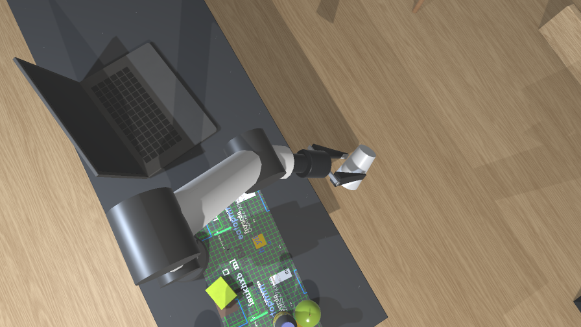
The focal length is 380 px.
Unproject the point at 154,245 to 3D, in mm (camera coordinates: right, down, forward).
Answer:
(-159, 96, 448)

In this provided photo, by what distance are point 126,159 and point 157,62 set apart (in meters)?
0.300

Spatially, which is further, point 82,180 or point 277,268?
point 82,180

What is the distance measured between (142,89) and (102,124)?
0.146 meters

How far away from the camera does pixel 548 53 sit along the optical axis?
207.5 centimetres

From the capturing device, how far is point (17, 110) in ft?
5.535

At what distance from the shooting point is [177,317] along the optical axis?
92.0cm

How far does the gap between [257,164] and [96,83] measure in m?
0.632

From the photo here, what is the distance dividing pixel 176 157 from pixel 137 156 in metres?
0.100

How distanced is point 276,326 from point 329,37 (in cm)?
151.1

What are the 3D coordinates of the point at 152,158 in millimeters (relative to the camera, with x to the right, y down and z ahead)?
(-359, -13, 1001)

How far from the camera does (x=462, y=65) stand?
199.7 centimetres

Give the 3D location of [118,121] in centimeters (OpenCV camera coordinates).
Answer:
(-45.5, -11.3, 101.7)

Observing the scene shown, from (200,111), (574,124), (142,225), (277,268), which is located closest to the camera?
(142,225)

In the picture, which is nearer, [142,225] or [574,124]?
[142,225]

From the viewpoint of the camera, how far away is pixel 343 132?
1826mm

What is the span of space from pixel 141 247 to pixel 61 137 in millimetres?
1498

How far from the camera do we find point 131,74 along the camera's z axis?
1055mm

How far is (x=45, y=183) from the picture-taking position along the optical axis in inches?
63.76

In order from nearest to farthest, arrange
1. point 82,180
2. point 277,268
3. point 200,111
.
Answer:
point 277,268, point 200,111, point 82,180

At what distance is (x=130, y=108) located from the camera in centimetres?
102.9

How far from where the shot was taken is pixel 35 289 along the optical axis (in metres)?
1.511
